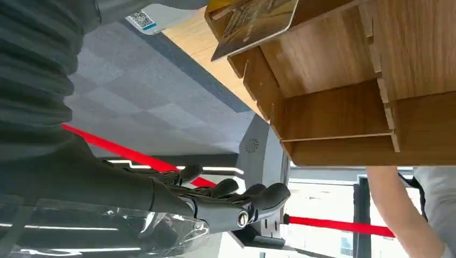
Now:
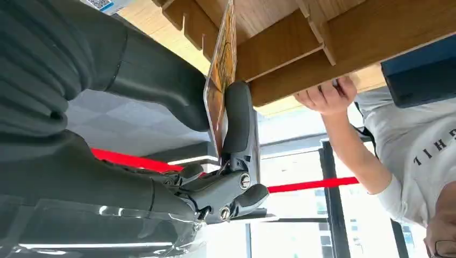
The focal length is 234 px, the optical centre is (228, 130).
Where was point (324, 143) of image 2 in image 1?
[361, 179]
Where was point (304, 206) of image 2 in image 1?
[328, 243]
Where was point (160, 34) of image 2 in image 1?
[202, 56]
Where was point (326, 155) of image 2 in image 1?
[361, 192]
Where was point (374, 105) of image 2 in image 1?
hidden
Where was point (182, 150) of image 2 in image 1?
[211, 158]
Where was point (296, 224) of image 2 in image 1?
out of view
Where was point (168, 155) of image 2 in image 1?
[197, 159]
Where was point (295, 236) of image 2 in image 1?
out of view
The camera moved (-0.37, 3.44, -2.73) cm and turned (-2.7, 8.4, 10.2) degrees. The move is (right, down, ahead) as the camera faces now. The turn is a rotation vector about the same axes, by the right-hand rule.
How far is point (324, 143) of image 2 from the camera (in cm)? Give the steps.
Same point in image 1: (361, 179)
Lens distortion: small
Corrected for the turn = (361, 179) rotated by (2.7, -8.4, -10.2) degrees = (323, 145)
Disparity in y = 145 - 143 = 2 px, too small to triangulate
Depth ~ 339.2 cm
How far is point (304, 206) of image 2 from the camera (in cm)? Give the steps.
Same point in image 1: (328, 243)
Lens distortion: small
Corrected for the turn = (328, 243) rotated by (2.7, -8.4, -10.2) degrees = (304, 209)
Disparity in y = 209 - 206 = 3 px, too small to triangulate
Depth ~ 343.5 cm
